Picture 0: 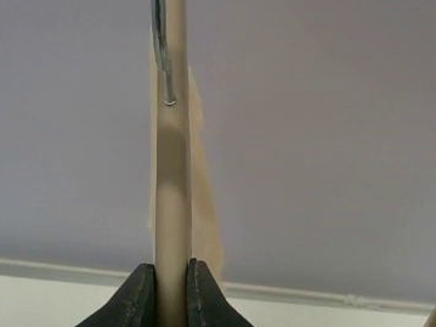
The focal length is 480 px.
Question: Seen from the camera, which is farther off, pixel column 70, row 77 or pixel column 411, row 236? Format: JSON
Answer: {"value": "pixel column 411, row 236"}

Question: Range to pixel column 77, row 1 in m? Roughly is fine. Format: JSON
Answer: {"value_m": 0.40}

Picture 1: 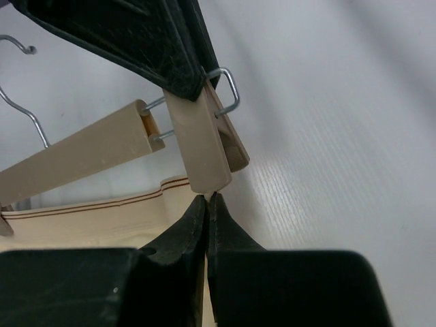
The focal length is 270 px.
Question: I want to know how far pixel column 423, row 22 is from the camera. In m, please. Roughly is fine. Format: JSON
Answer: {"value_m": 0.25}

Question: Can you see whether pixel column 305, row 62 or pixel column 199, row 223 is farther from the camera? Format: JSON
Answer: {"value": "pixel column 305, row 62"}

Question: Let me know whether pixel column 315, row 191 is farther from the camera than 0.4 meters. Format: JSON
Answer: {"value": false}

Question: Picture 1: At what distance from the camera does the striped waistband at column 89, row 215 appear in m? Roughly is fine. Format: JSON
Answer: {"value_m": 0.26}

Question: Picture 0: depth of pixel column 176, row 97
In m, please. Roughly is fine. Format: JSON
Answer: {"value_m": 0.16}

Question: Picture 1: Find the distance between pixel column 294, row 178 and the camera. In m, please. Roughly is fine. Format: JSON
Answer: {"value_m": 0.23}

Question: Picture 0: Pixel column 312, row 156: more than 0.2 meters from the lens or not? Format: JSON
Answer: {"value": true}

